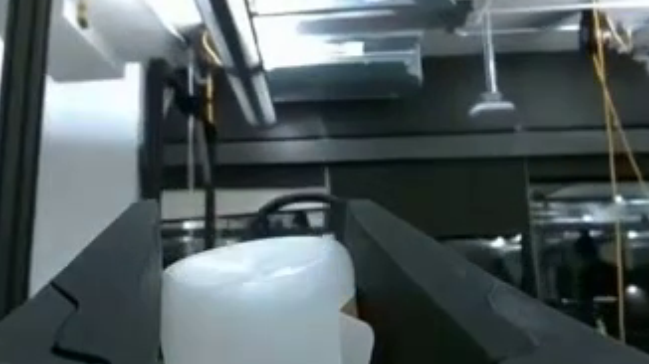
So how far away from us is point 150,32 in this picture? Maybe 12.7 feet.
From where this photo was taken, how far away is point 174,317? Roughly 0.3 feet.
Say how far point 315,94 is from point 492,193. Straight line: 4.6 feet.
How far is point 484,227 located from point 150,32? They're about 8.5 feet apart.
What's the camera's distance to point 484,227? Maybe 15.4 feet.
